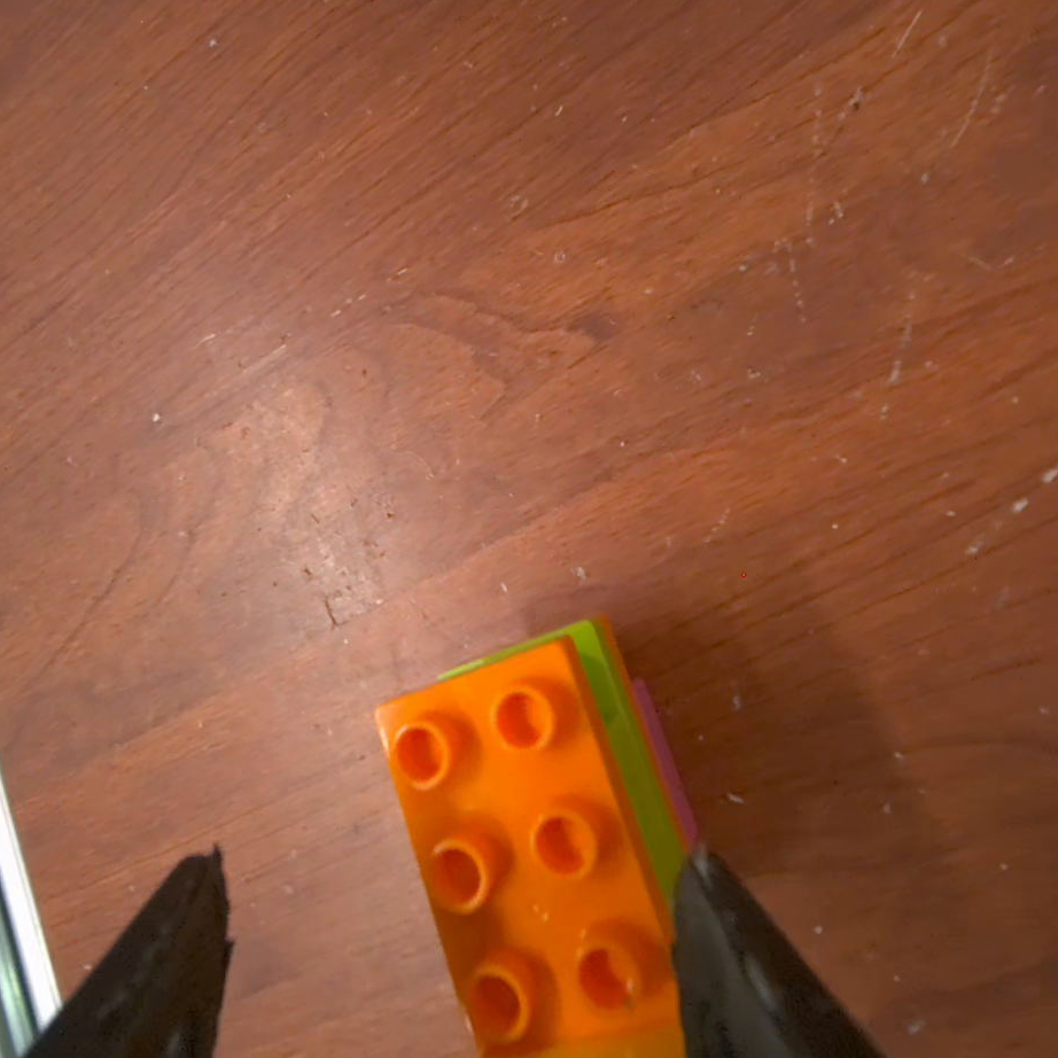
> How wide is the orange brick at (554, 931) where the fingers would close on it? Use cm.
3.0 cm
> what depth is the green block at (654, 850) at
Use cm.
10.7 cm
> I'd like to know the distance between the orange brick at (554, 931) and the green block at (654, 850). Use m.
0.017 m
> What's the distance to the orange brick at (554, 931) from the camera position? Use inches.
4.1 in
